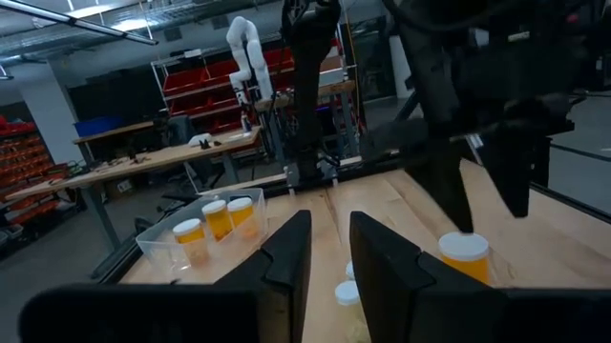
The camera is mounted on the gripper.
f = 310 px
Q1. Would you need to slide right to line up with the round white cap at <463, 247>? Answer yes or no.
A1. Yes

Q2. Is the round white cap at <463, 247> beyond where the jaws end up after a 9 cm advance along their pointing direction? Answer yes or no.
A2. Yes

